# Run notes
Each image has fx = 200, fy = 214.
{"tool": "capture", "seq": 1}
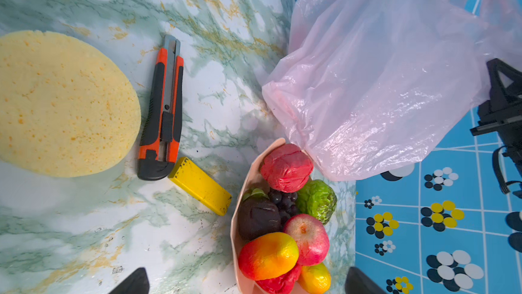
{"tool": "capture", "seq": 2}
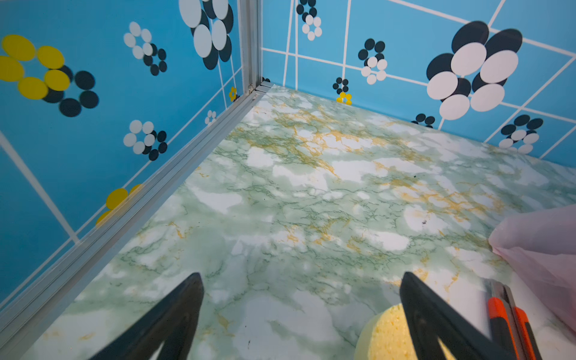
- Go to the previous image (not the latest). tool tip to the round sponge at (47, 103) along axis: 8.8 cm.
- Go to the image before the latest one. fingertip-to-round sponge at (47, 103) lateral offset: 14.1 cm left.
